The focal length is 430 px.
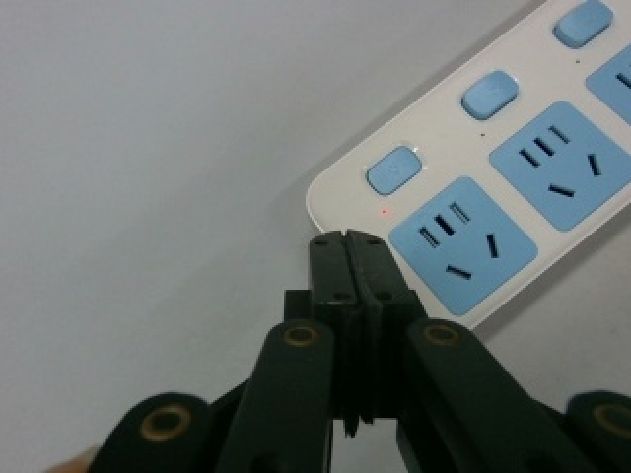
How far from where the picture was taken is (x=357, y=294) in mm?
84

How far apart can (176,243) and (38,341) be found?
0.232ft

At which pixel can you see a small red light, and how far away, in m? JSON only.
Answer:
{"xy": [383, 211], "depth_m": 0.142}

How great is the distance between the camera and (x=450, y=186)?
141mm

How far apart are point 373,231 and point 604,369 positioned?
0.308ft

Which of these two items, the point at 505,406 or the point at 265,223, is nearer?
the point at 505,406

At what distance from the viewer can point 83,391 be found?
169mm

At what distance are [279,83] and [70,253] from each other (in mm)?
119

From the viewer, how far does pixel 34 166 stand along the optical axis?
19.8 centimetres

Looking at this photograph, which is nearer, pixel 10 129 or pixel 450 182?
pixel 450 182

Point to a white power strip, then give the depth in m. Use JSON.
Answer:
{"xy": [355, 202], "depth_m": 0.145}

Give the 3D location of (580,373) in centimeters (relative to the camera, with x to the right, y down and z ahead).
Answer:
(9.2, 4.8, 14.8)

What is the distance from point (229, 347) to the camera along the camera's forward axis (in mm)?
166

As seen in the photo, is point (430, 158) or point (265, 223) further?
point (265, 223)

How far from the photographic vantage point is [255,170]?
184 mm

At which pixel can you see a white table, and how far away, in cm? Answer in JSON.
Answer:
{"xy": [89, 148], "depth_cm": 19.7}

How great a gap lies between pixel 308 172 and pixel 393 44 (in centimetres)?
7.1

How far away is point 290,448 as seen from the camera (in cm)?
5.0

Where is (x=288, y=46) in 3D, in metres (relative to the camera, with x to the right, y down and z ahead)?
(-0.012, -0.088, 0.198)

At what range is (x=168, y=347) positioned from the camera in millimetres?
169
